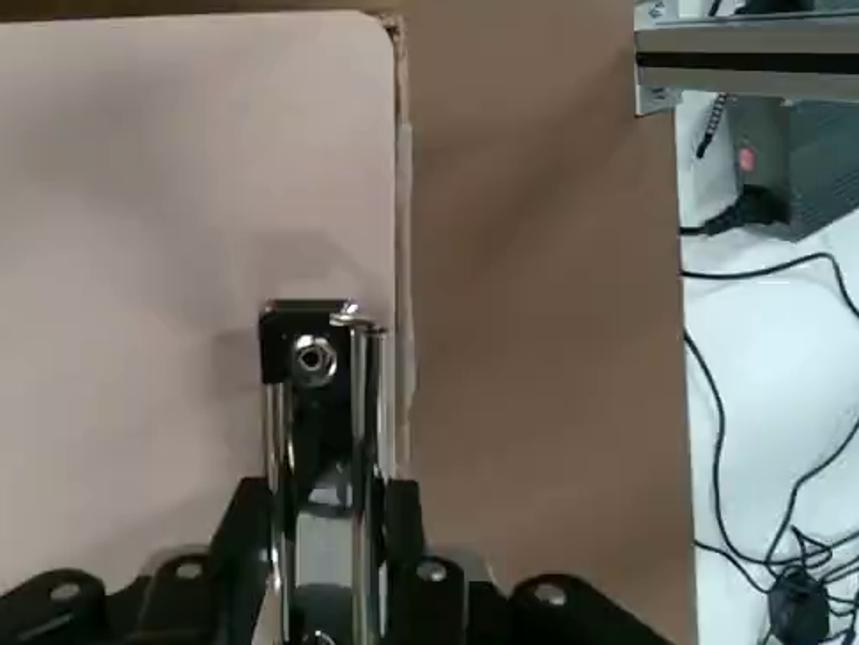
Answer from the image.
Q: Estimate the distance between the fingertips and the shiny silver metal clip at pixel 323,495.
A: 1.4 cm
